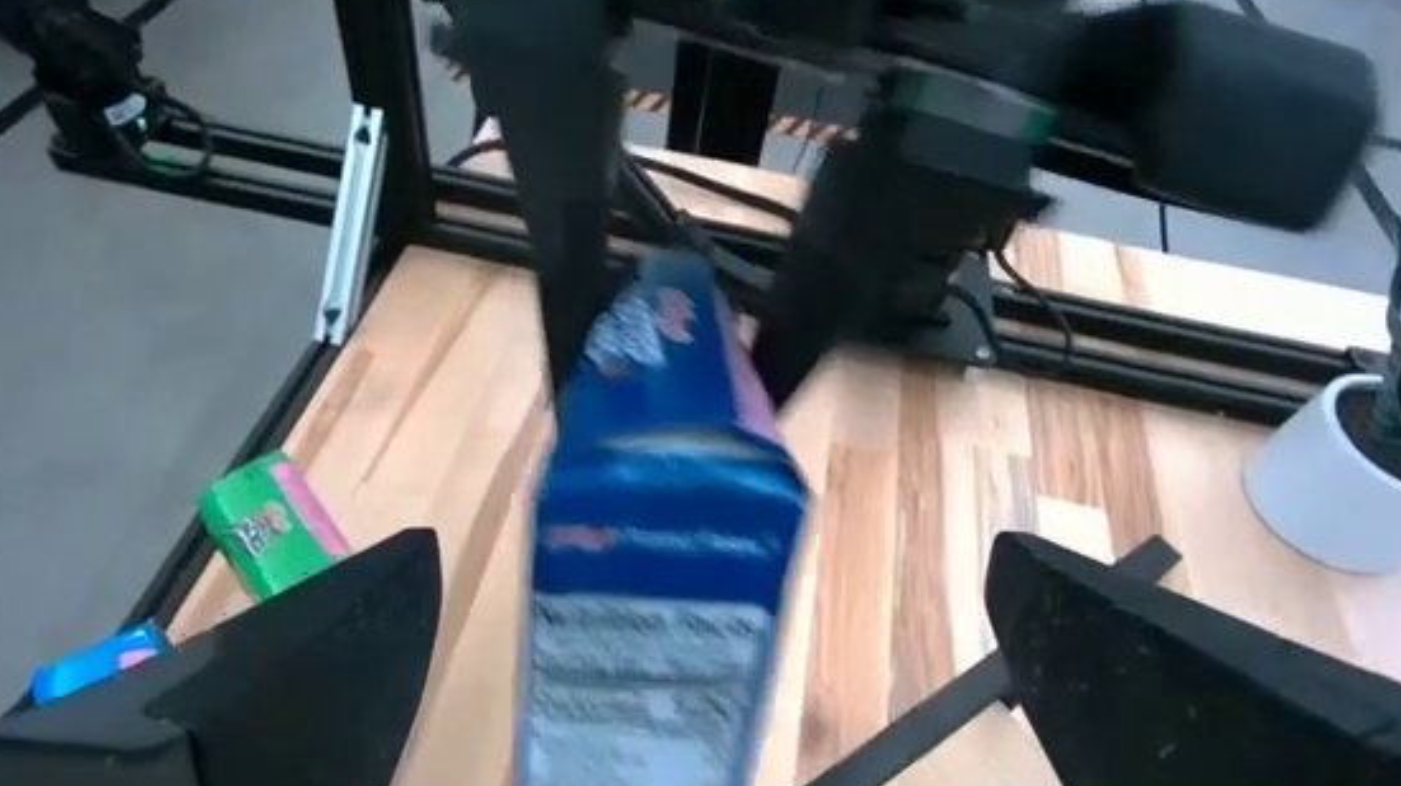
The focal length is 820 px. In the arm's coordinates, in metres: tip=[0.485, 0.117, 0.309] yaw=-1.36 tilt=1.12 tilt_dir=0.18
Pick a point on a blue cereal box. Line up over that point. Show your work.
Blue cereal box: at (675, 494)
Spot straight below the gripper: (718, 566)
Gap right in the image ≈ -0.006 m
Gap up in the image ≈ 0.004 m
Image right, in the arm's axes = (cos(yaw), sin(yaw)) = (cos(-1.36), sin(-1.36)) = (0.209, -0.978)
Image up, in the arm's axes = (-sin(yaw), cos(yaw)) = (0.978, 0.209)
Move = gap right · image right + gap up · image up = -0.006 · (0.209, -0.978) + 0.004 · (0.978, 0.209) = (0.003, 0.007) m
Goal = tip + move = (0.485, 0.117) + (0.003, 0.007) = (0.488, 0.124) m
Length of the move = √(0.003² + 0.007²) = 0.008 m
Lined up already (within 0.02 m)? 0.008 < 0.02, so yes
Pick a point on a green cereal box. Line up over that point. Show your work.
Green cereal box: at (268, 522)
Spot straight below the gripper: (718, 566)
Gap right in the image ≈ -0.141 m
Gap up in the image ≈ 0.124 m
Image right, in the arm's axes = (cos(yaw), sin(yaw)) = (cos(-1.36), sin(-1.36)) = (0.209, -0.978)
Image up, in the arm's axes = (-sin(yaw), cos(yaw)) = (0.978, 0.209)
Move = gap right · image right + gap up · image up = -0.141 · (0.209, -0.978) + 0.124 · (0.978, 0.209) = (0.092, 0.164) m
Goal = tip + move = (0.485, 0.117) + (0.092, 0.164) = (0.577, 0.281) m
Length of the move = √(0.092² + 0.164²) = 0.188 m
Lined up already (within 0.02 m)? 0.188 ≥ 0.02, so no
